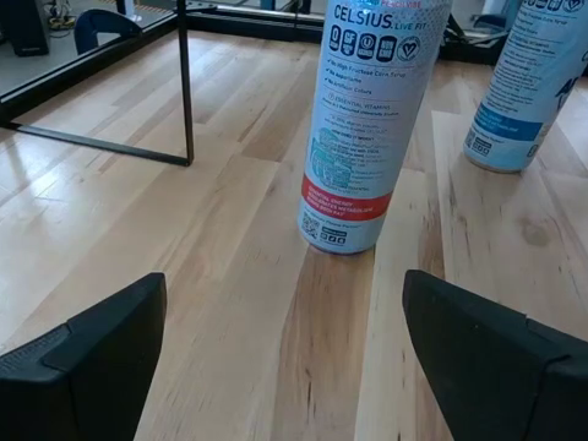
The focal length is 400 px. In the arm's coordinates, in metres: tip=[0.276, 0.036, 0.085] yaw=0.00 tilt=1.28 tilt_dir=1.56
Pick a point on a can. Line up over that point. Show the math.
Can: at (382, 32)
Spot straight below the gripper: below the image
Gap right in the image: about 0.047 m
Gap up in the image: about 0.111 m
Image right, in the arm's axes = (cos(yaw), sin(yaw)) = (cos(0.00), sin(0.00)) = (1.000, 0.000)
Image up, in the arm's axes = (-sin(yaw), cos(yaw)) = (0.000, 1.000)
Move = gap right * image right + gap up * image up = 0.047 * (1.000, 0.000) + 0.111 * (0.000, 1.000) = (0.047, 0.111) m
Goal = tip + move = (0.276, 0.036) + (0.047, 0.111) = (0.323, 0.147) m
Length of the move = sqrt(0.047^2 + 0.111^2) = 0.121 m
Lined up before moving (within 0.02 m)? 0.121 >= 0.02, so no
